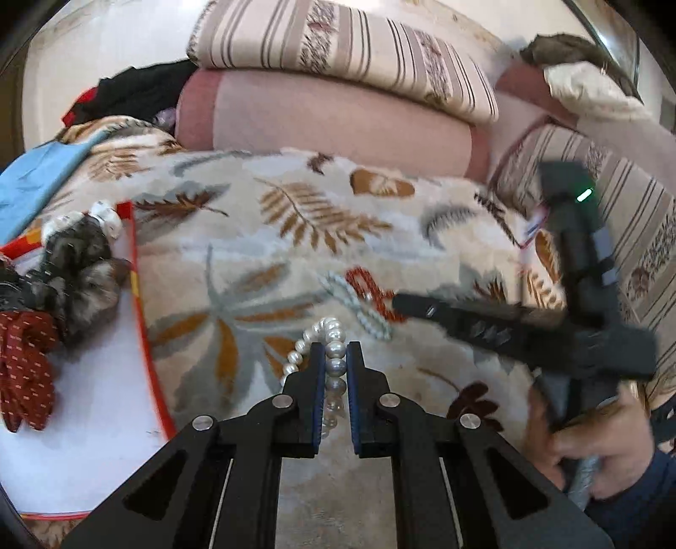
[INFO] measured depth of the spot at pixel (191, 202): 262mm
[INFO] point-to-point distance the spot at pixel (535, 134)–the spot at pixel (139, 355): 917mm
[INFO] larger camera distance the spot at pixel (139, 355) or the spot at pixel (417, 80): the spot at pixel (417, 80)
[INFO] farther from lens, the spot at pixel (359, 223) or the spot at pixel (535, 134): the spot at pixel (535, 134)
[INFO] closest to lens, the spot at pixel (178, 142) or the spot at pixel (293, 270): the spot at pixel (293, 270)
